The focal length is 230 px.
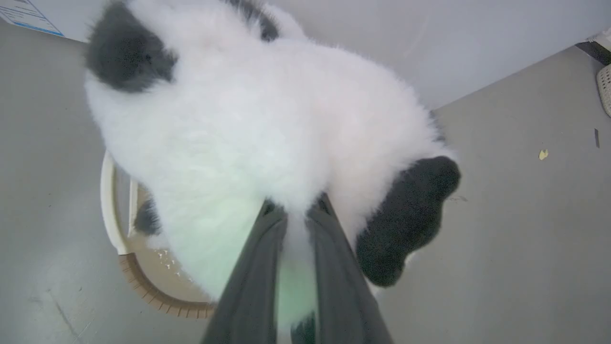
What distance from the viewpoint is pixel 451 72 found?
0.785 feet

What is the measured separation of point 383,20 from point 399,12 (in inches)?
0.56

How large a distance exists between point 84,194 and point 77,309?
0.505 feet

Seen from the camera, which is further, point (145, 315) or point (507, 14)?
point (145, 315)

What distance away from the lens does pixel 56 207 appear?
0.31m

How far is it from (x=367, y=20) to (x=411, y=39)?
0.05 m

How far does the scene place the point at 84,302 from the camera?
0.30 meters

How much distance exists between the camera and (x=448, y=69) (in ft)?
0.77

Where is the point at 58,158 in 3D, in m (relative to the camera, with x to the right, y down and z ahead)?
(-0.343, -0.011, 0.320)

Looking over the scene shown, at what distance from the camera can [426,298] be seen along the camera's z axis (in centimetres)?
40.4

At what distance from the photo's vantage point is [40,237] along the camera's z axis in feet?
0.99

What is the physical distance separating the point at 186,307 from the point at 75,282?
231 millimetres

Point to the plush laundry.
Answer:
[267,120]

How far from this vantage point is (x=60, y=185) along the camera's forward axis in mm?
316

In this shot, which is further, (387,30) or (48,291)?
(48,291)

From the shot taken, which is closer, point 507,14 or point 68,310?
point 507,14

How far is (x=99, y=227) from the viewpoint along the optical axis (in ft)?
1.05

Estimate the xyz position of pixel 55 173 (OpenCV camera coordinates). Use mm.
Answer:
(-345, 9, 317)
